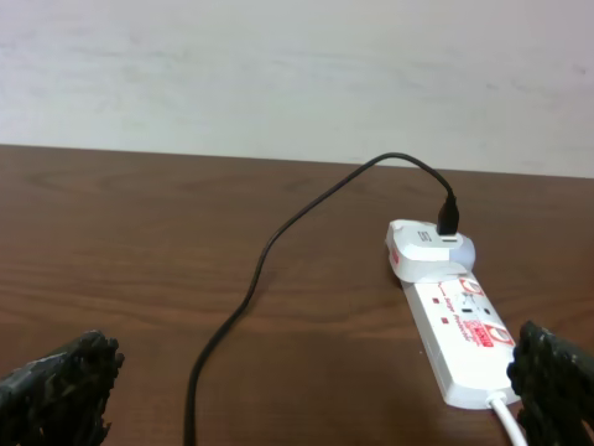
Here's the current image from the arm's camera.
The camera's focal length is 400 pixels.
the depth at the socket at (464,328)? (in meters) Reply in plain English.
Estimated at 0.298 m.

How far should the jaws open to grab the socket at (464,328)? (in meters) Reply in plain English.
Probably around 0.065 m.

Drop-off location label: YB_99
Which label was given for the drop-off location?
YB_99

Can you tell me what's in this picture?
A white power strip with a white plug adapter and a black cable plugged into it sits on a brown wood-grain surface in front of a pale wall, with dark gripper fingers at the lower edges.

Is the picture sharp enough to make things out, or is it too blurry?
It's clear enough to make out the main objects, though fine details look a little soft.

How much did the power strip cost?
Can't tell from the photo.

